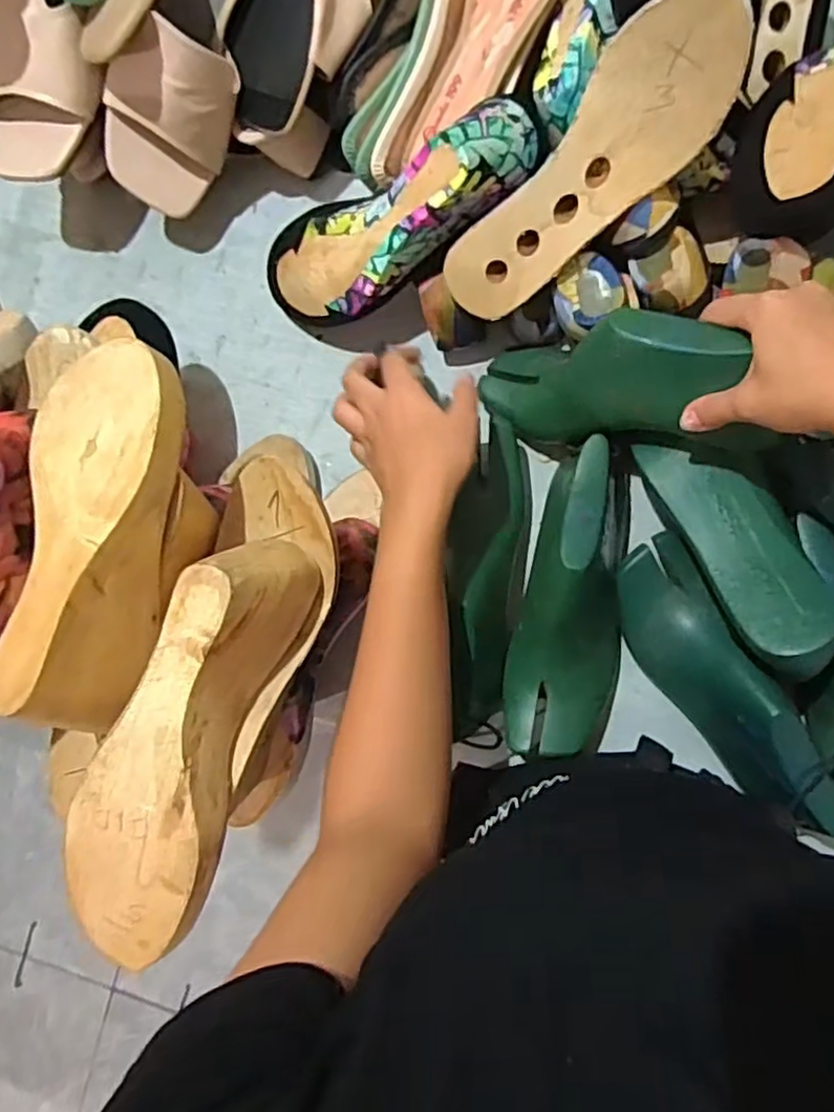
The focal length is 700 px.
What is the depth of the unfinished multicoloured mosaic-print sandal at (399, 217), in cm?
50.5
